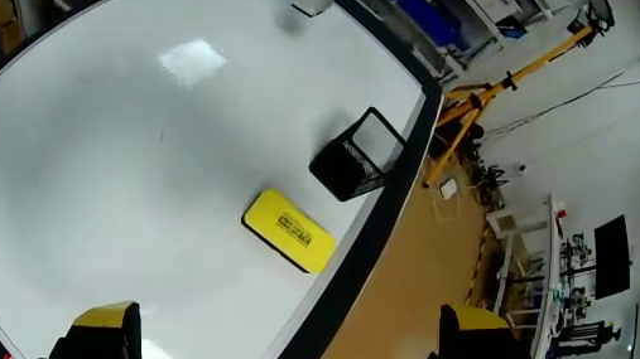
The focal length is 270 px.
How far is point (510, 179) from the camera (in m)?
2.074
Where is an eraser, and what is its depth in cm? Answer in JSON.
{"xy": [287, 229], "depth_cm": 29.8}
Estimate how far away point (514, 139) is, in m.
1.796
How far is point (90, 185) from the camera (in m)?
0.236
